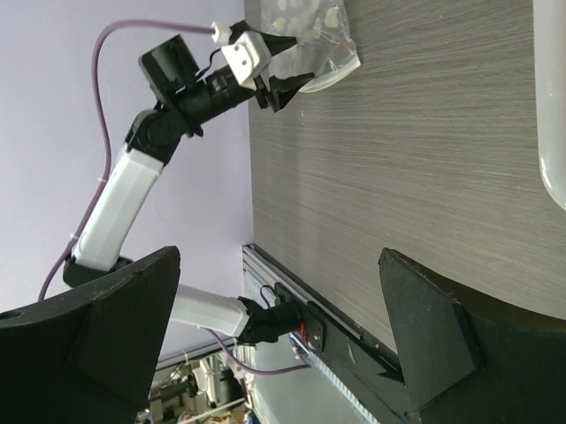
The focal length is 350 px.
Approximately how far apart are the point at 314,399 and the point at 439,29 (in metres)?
0.726

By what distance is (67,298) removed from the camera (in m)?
0.087

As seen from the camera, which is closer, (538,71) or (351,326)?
(538,71)

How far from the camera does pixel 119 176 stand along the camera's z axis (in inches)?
18.69

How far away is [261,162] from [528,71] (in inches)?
22.52

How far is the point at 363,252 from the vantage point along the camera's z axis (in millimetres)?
529

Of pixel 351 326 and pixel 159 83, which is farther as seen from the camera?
pixel 351 326

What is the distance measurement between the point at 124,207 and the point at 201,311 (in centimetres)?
22.7

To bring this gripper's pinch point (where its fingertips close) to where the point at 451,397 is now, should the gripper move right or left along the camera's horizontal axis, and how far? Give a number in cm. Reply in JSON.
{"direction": "right", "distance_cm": 4.4}

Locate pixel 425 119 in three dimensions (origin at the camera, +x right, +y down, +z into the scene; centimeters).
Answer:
(16.3, -10.6, 39.6)

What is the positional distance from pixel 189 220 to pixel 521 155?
756 mm

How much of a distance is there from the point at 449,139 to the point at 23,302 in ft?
2.942

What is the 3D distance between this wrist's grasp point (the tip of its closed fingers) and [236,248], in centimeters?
86.4

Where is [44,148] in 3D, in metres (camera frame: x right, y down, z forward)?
(-0.497, -0.130, 0.710)

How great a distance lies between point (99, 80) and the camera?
72.8cm

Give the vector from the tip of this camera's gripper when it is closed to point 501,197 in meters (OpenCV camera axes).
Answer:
(0.214, -0.032, 0.184)

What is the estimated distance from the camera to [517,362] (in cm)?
6.1

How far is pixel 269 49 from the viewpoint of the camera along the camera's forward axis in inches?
20.55

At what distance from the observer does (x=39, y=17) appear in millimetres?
654

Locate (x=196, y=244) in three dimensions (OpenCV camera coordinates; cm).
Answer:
(-23.6, 8.8, 93.3)

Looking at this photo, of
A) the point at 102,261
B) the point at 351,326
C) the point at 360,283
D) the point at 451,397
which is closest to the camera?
the point at 451,397

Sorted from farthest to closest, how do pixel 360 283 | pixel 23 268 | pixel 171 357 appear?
pixel 171 357
pixel 23 268
pixel 360 283

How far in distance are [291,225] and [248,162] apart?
0.976 ft

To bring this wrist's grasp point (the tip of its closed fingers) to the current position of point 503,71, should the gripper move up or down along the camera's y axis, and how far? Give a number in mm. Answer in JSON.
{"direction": "up", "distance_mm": 147}

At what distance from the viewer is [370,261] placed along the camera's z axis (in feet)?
1.706

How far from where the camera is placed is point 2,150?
2.218 ft
